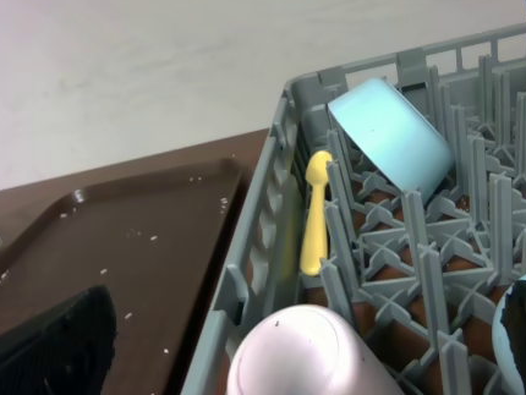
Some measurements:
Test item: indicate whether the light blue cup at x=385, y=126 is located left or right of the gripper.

right

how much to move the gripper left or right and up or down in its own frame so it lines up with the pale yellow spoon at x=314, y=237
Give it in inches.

right by 0.4 inches; down by 4.7 inches

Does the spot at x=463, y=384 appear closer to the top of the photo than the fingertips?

no

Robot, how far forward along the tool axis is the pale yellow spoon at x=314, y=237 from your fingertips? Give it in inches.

8.3 inches

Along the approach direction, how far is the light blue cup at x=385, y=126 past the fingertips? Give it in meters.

0.218 meters

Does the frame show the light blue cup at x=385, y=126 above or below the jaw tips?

above

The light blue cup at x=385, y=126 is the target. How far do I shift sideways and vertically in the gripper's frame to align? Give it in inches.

right by 2.5 inches; down by 0.9 inches

